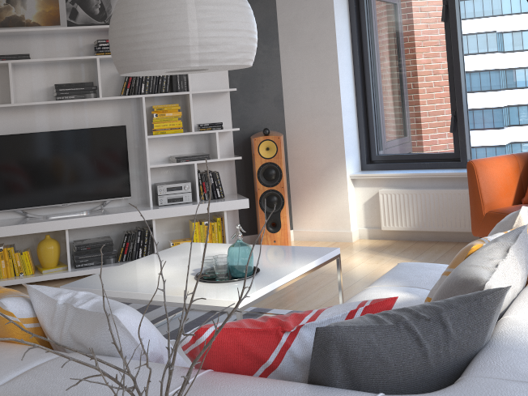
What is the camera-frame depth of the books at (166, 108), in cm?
628.5
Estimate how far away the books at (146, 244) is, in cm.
608.3
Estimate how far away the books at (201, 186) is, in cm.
630.6
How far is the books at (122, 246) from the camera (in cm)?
602.8
